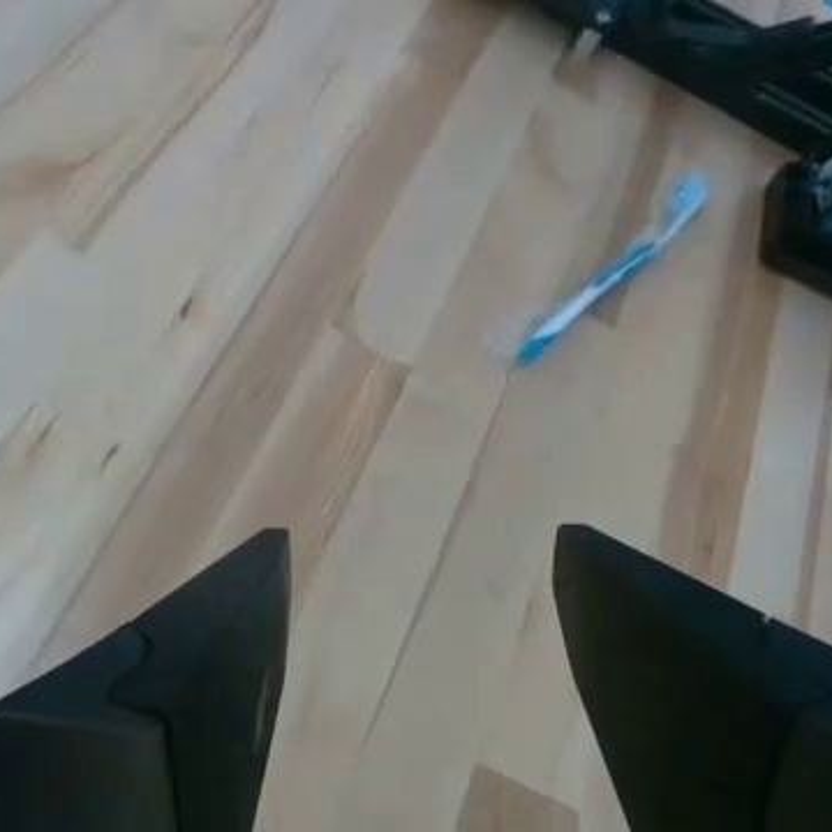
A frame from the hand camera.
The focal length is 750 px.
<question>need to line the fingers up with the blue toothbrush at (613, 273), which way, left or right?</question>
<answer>right</answer>
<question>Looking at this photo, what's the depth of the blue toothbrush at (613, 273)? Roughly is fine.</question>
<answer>401mm</answer>
